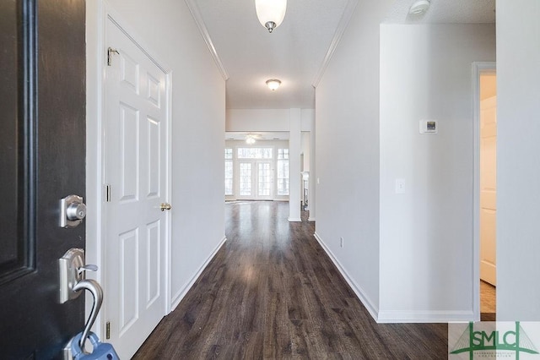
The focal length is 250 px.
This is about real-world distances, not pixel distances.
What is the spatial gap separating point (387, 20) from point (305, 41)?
1.37 m

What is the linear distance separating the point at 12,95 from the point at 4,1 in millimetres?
146

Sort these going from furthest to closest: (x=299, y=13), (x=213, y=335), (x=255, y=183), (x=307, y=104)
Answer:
(x=255, y=183), (x=307, y=104), (x=299, y=13), (x=213, y=335)

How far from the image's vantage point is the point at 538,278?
0.83 m

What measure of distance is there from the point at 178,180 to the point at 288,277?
160 centimetres

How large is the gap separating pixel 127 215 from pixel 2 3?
1256 millimetres

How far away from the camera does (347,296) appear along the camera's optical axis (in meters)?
2.37

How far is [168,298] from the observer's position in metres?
2.02

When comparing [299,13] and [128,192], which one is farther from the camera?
[299,13]

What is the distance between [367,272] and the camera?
2188 millimetres

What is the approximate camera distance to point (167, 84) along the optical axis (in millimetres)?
1982

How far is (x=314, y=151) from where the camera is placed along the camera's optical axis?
6.02 meters

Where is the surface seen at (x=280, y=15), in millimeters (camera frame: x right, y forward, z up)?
(75, 1769, 1174)

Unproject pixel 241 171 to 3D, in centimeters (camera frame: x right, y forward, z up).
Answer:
(-134, 1170, 42)

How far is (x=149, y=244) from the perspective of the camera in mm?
1742

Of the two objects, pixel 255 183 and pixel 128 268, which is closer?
pixel 128 268

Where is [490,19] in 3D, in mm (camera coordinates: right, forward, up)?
(1704, 1908, 1235)

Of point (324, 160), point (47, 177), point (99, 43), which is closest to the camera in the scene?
point (47, 177)

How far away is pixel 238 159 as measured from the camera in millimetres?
11625

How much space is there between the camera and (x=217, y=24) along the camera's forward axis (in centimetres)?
275

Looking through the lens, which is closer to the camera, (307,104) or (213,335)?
(213,335)

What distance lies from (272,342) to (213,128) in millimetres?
2632

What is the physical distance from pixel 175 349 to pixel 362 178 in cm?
198
